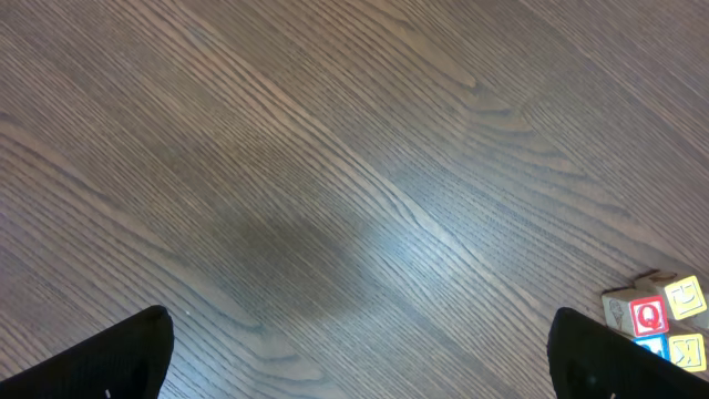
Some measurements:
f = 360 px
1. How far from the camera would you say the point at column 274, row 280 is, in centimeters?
About 30.3 centimeters from the camera.
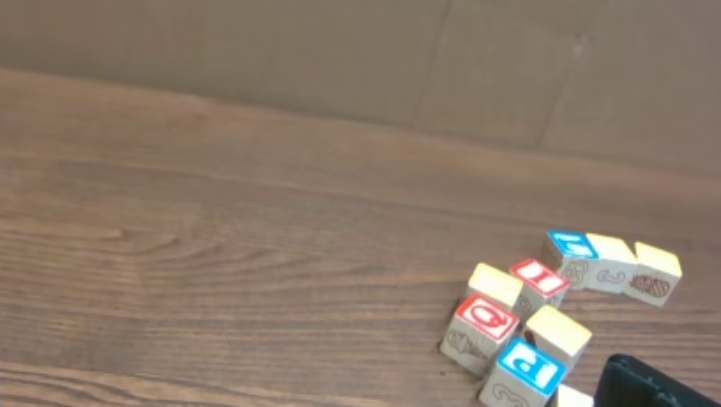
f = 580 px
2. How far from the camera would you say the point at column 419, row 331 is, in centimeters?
About 36.9 centimeters from the camera.
